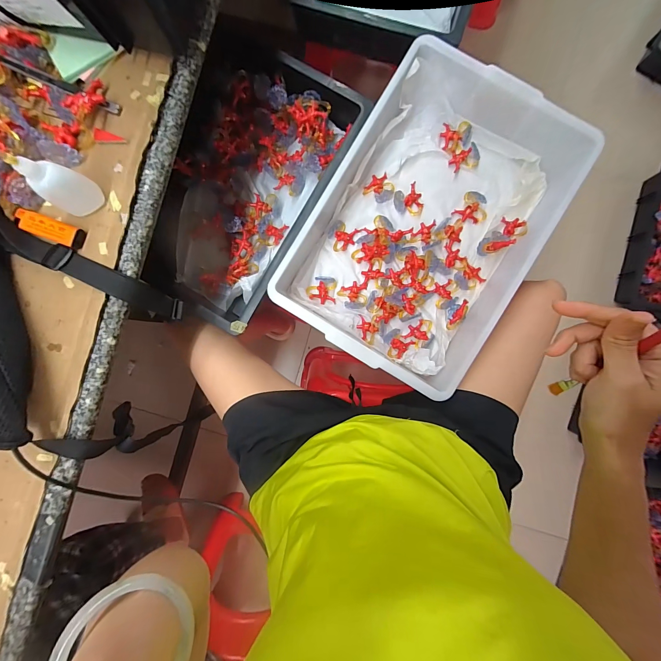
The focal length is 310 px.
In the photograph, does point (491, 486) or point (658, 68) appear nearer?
point (491, 486)

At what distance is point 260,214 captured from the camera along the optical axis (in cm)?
59.5

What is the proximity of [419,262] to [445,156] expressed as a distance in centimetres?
22.1

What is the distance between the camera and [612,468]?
24.0 centimetres

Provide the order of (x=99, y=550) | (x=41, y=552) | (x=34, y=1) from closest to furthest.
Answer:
1. (x=34, y=1)
2. (x=41, y=552)
3. (x=99, y=550)

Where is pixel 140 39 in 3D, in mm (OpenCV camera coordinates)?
(-213, -326, 353)

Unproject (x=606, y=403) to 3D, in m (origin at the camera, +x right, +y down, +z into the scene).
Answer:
(0.203, 0.054, 0.231)

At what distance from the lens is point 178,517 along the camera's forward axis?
966 mm

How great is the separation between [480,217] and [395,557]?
1.894ft

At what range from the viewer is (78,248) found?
360mm

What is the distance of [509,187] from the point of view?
595 millimetres

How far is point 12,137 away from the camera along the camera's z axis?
339 mm

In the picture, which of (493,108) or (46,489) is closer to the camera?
(46,489)

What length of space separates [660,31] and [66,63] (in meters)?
1.837

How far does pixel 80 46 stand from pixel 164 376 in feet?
3.355

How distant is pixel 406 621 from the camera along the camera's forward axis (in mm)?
192

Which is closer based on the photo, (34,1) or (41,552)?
(34,1)

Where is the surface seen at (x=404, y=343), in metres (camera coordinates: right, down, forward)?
(0.140, 0.025, 0.595)

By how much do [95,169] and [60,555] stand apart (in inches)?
28.50

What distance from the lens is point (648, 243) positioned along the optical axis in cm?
103.5

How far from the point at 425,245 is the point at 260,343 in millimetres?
666

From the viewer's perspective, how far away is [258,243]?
602 millimetres

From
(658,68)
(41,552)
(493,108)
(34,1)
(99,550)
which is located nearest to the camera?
(34,1)
